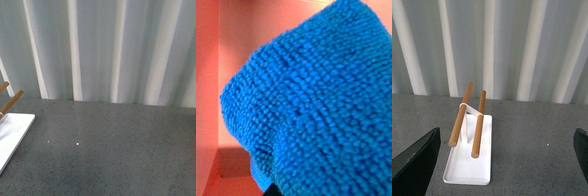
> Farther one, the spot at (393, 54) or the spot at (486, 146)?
The spot at (393, 54)
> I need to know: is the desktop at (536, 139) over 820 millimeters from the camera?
Nope
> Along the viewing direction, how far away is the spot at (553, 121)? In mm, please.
572 millimeters
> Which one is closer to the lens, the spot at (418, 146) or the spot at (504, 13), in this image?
The spot at (418, 146)
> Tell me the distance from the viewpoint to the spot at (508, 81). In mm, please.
671 millimeters
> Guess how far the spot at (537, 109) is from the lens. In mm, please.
638 millimeters
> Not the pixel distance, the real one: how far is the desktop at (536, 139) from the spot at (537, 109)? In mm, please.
172 millimeters
